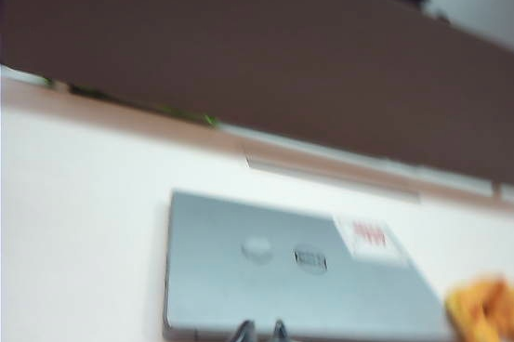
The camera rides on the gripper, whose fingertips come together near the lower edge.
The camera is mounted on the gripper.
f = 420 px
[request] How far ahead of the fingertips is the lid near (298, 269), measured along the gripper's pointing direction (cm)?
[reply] 29.0 centimeters
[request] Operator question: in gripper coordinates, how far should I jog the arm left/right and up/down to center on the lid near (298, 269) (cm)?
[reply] left: 0.1 centimeters; down: 24.6 centimeters
